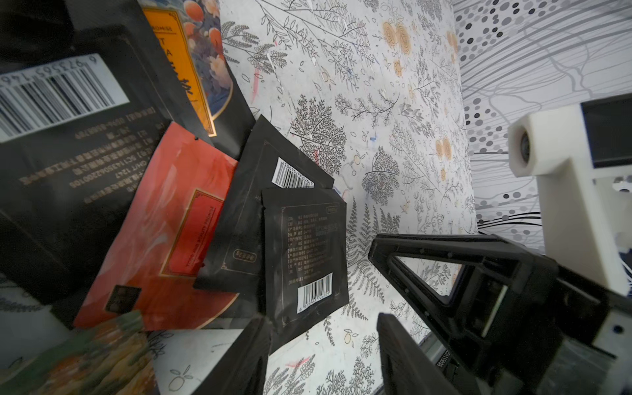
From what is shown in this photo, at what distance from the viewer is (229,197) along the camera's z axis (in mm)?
112

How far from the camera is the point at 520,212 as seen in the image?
49.1 cm

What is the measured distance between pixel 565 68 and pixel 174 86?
67.0cm

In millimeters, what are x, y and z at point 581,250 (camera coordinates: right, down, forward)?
(129, 24, 109)

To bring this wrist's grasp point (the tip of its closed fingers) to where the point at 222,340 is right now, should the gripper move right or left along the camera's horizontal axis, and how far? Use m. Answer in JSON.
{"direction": "left", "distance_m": 0.051}

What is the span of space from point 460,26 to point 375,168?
567 millimetres

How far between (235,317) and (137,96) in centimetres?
10.6

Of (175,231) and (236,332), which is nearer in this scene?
(175,231)

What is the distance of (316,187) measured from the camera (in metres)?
0.164

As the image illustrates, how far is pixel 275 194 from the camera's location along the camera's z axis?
0.432 feet

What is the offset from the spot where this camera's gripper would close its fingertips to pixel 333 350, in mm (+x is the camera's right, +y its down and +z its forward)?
(11, 59, 76)

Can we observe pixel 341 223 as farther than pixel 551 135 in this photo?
Yes

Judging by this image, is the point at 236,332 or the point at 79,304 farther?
the point at 236,332

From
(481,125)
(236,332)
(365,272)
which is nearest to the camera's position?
(236,332)

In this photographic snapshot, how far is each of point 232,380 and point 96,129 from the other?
0.091 meters

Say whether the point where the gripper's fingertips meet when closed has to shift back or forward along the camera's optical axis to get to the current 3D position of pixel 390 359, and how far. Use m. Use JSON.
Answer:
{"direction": "back", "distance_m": 0.021}

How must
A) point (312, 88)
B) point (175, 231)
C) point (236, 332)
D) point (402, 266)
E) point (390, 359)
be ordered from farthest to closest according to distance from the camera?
point (312, 88) → point (402, 266) → point (236, 332) → point (175, 231) → point (390, 359)

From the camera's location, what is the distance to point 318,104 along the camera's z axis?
0.181 m

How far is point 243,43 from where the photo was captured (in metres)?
0.140

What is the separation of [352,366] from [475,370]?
0.098 m

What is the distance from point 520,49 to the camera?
47.7 cm

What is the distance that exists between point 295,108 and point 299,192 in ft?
0.202

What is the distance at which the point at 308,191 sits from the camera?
155 mm

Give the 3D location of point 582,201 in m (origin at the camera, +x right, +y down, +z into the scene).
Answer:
(0.123, 0.001, 0.104)

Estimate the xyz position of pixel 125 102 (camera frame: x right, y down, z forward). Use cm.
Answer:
(-7.3, -3.4, 8.4)

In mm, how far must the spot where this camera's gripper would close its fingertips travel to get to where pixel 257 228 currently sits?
57

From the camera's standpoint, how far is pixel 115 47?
0.081m
